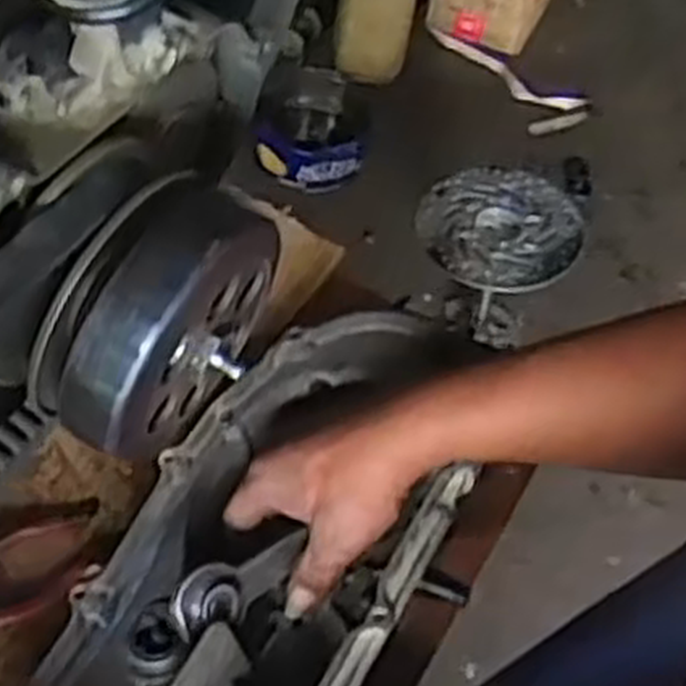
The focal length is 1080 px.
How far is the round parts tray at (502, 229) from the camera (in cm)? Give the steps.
Edge pixels: (414, 229), (586, 229)
Physical size ≈ 22.5 cm
Size in the image = 586 - 414 = 172 px
Depth = focal length * physical size / size in the image = 1080 * 22.5 / 172 = 141.3 cm
